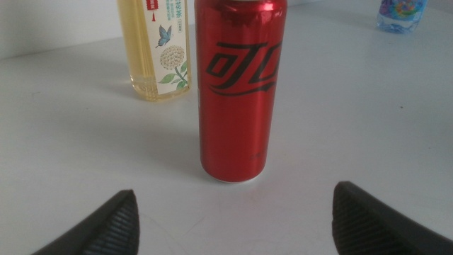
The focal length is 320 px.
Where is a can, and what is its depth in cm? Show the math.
Pixel: (238, 92)
Endpoints: (199, 91), (274, 91)
Span in pixels = 274 − 199 = 75 px
Real span ≈ 5.2 cm
Distance from the camera = focal length × real span / span in pixels = 320 × 5.2 / 75 = 22.2 cm
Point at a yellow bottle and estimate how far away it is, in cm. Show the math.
Pixel: (156, 49)
Endpoints: (126, 51), (189, 48)
Span in pixels = √((189 − 126)² + (51 − 48)²) = 63 px
Real span ≈ 6.5 cm
Distance from the camera = focal length × real span / span in pixels = 320 × 6.5 / 63 = 33.0 cm
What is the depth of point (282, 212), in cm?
24.1
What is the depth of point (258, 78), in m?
0.20
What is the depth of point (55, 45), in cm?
46.7
